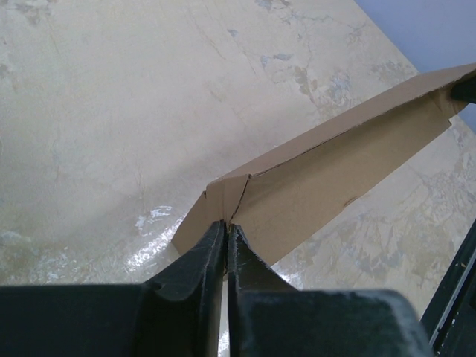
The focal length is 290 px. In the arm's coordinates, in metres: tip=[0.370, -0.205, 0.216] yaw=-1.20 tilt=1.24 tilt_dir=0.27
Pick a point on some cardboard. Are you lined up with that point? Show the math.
Cardboard: pixel (283, 195)
Spot straight below the gripper: (181, 267)
Gap right in the picture ≈ 0.050 m
Gap up in the picture ≈ 0.034 m
Picture right, in the arm's axes = (cos(yaw), sin(yaw)) = (cos(-1.20), sin(-1.20)) = (0.362, -0.932)
Picture up, in the arm's axes = (-sin(yaw), cos(yaw)) = (0.932, 0.362)
Move = gap right × picture right + gap up × picture up = 0.050 × (0.362, -0.932) + 0.034 × (0.932, 0.362) = (0.050, -0.034) m
Target = tip + move = (0.370, -0.205) + (0.050, -0.034) = (0.420, -0.239) m
Length of the move = √(0.050² + (-0.034)²) = 0.060 m
Lined up (within 0.02 m)? 0.060 ≥ 0.02, so no
